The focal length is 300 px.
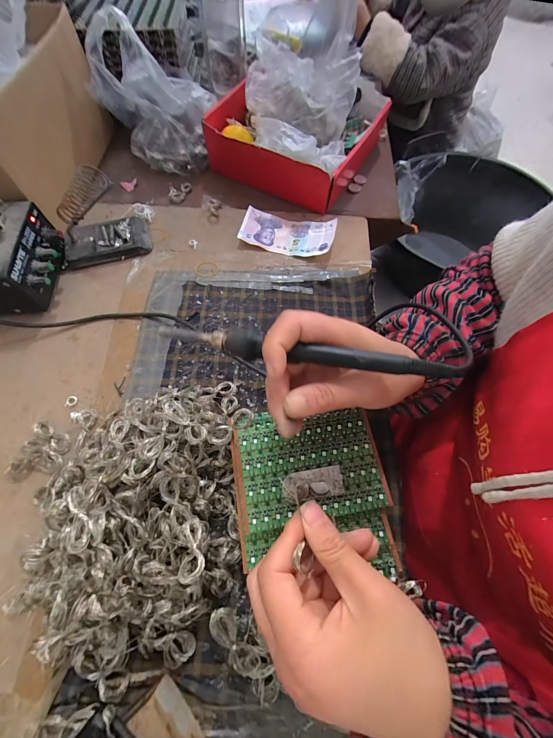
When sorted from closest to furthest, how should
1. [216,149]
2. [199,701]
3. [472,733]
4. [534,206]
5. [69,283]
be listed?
[472,733] → [199,701] → [69,283] → [216,149] → [534,206]

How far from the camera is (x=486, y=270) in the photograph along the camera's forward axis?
0.311 meters

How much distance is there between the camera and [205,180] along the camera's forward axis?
47.9 cm

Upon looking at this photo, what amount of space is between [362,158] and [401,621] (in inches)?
22.09

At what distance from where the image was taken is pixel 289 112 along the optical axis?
0.439 meters

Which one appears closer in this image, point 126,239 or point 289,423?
point 289,423

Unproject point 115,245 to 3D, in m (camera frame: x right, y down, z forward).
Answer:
(-0.219, -0.168, 0.398)

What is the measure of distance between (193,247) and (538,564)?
0.461 m

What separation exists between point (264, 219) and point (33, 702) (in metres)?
0.539

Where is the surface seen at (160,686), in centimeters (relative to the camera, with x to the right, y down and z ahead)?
(-8.4, 22.9, 21.9)

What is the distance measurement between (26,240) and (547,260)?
502 mm

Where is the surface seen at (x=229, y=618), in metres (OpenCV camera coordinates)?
(-0.035, 0.185, 0.224)

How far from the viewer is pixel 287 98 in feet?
1.353

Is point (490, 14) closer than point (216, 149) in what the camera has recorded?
No

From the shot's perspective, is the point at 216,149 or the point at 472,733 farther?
the point at 216,149

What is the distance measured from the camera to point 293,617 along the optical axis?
0.500 ft

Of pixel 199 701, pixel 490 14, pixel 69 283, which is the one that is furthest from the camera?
pixel 490 14

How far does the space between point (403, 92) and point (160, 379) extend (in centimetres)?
71.5

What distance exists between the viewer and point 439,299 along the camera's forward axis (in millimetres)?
284

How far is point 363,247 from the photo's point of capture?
16.19 inches

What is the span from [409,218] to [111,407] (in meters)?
0.796

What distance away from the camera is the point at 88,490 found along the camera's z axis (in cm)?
24.1

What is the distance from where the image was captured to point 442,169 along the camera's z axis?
65.2 centimetres
